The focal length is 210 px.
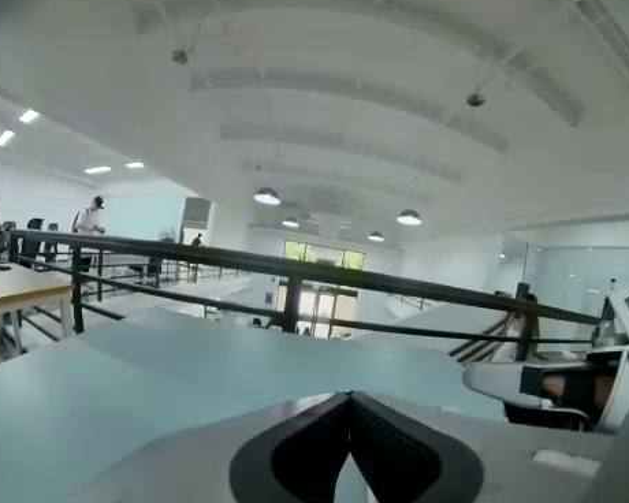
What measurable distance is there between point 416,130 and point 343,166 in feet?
6.450

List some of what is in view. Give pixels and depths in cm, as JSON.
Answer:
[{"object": "railing", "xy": [324, 272], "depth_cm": 83.7}]

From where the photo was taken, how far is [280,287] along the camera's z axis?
23.913ft

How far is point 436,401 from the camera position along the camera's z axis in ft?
1.180

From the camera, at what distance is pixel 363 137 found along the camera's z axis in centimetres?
391.2

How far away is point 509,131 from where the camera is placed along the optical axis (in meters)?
2.340

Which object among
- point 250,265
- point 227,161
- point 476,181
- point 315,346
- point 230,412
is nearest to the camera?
point 230,412

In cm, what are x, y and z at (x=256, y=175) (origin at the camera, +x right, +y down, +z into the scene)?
(-168.6, -219.0, 594.6)

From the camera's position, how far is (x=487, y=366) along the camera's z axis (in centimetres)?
10.7

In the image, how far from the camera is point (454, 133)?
2.964 m

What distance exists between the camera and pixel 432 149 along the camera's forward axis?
3.557 m

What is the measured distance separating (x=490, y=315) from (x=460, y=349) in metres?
0.663

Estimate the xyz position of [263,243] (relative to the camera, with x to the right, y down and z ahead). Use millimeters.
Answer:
(-1775, -276, 7256)

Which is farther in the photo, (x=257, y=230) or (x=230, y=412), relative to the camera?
(x=257, y=230)

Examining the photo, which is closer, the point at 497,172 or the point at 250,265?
the point at 250,265

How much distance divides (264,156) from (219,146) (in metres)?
1.113

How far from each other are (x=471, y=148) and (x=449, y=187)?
4.772 feet

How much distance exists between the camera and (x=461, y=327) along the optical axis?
7.185 ft
